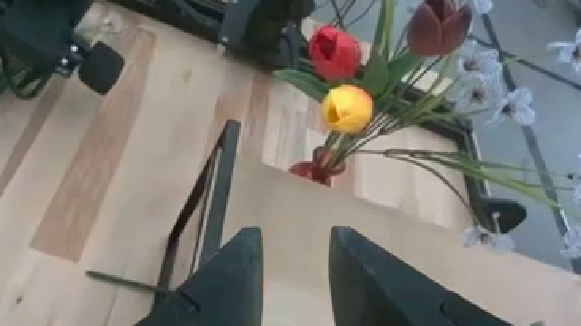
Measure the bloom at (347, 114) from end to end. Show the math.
Real span: about 3.0 cm
Opposite edges: (347, 86), (347, 132)
Span in pixels = 132 - 86 = 46 px
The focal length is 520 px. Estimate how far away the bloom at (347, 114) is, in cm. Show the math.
Distance = focal length * real span / span in pixels = 520 * 3.0 / 46 = 33.9 cm
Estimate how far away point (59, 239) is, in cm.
48.3
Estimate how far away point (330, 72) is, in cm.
35.1
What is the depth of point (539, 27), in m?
3.720
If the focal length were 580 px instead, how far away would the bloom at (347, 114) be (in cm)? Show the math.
Distance = focal length * real span / span in pixels = 580 * 3.0 / 46 = 37.8 cm
